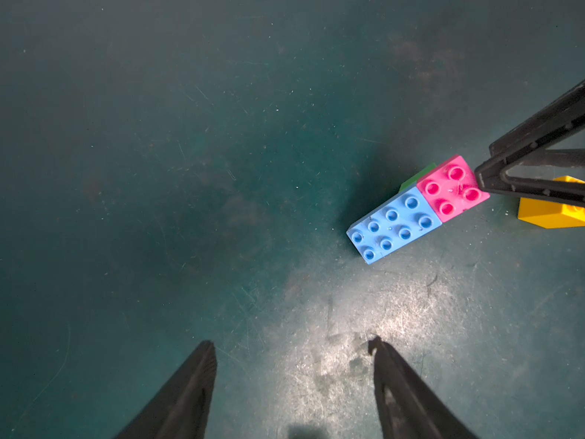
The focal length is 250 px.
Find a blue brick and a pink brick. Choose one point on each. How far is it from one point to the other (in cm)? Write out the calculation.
Blue brick: pixel (405, 217), depth ~ 17.4 cm
Pink brick: pixel (451, 192), depth ~ 16.2 cm
Gap across the image ~ 2.9 cm
Depth gap = 17.4 - 16.2 = 1.2 cm
Total distance = sqrt(gap across the image**2 + depth gap**2) = sqrt(2.9**2 + 1.2**2) = 3.1 cm
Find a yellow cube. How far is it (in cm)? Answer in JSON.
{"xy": [548, 214], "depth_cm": 21.3}
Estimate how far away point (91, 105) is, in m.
0.215
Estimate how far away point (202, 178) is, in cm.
21.5
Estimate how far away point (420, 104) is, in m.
0.241
